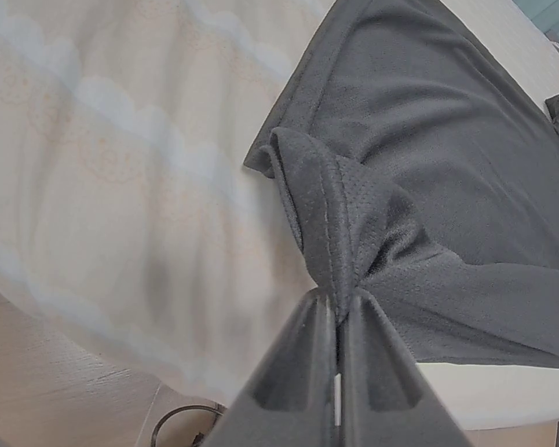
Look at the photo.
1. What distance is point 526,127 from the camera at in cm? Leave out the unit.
28.2
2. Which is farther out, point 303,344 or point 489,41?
point 489,41
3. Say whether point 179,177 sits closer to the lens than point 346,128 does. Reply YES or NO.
YES
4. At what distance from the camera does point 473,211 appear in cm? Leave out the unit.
18.4
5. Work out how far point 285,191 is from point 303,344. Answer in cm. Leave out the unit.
5.8
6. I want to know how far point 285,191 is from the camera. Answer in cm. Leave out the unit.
11.3
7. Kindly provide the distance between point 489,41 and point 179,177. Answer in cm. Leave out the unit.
51.5
